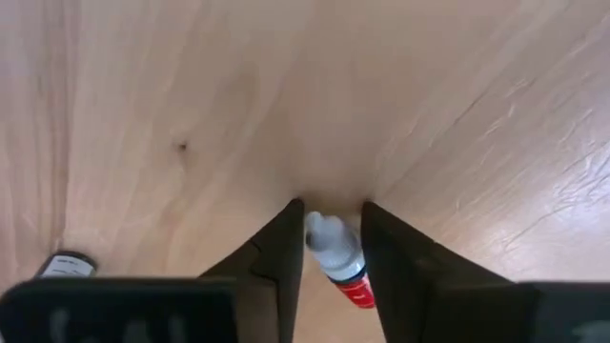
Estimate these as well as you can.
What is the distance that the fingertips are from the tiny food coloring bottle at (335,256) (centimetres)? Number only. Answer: 1.4
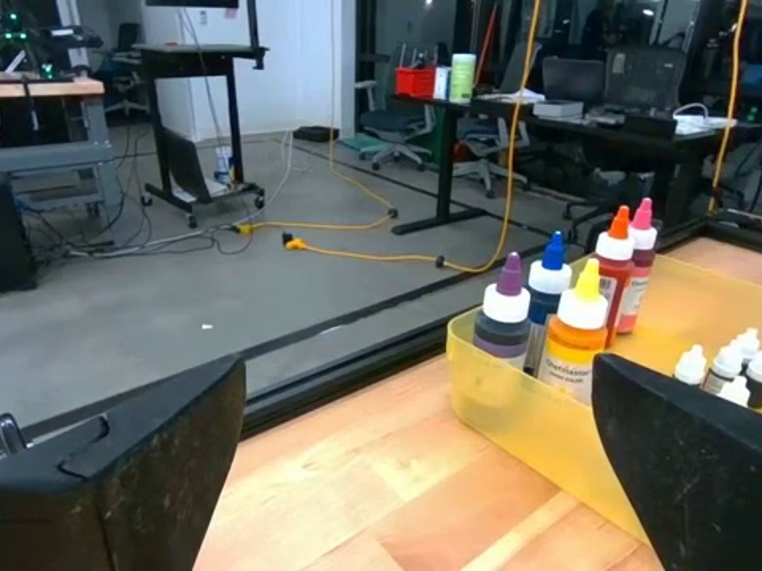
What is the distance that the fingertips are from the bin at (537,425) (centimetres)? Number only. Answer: 21.5
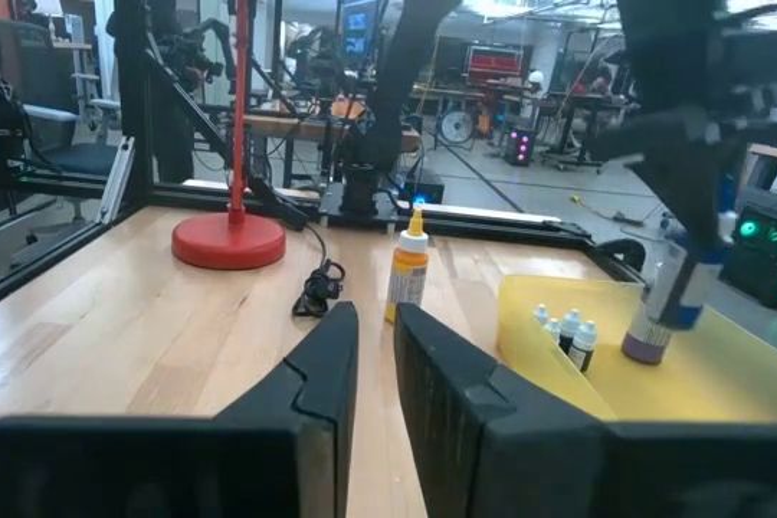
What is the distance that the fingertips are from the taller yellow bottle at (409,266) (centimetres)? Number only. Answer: 33.6
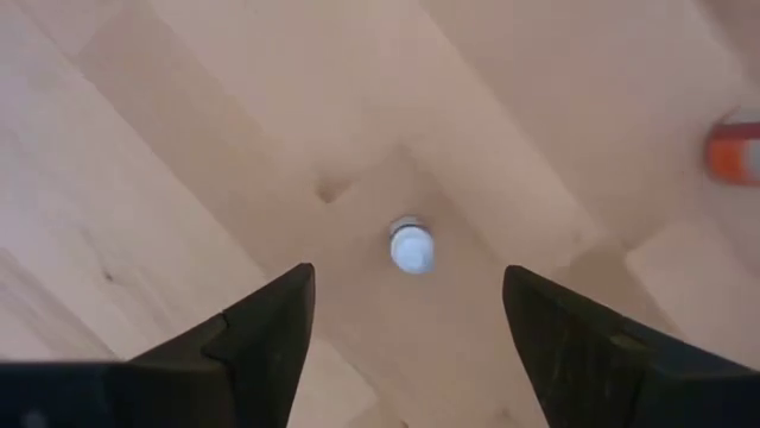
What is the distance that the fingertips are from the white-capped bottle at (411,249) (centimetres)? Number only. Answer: 4.4
